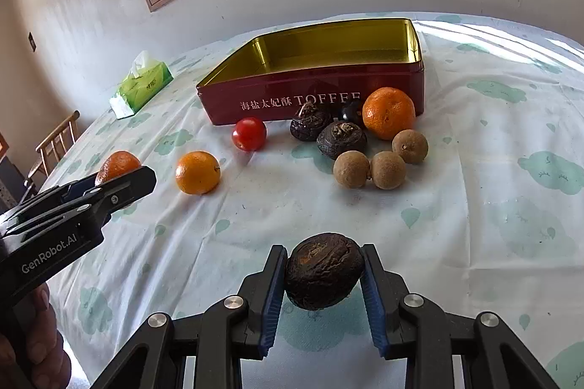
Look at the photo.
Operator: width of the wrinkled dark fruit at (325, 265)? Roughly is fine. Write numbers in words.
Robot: thirty millimetres
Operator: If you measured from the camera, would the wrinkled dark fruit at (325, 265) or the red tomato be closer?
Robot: the wrinkled dark fruit
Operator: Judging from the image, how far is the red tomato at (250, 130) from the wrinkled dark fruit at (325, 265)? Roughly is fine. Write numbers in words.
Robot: one hundred fifty millimetres
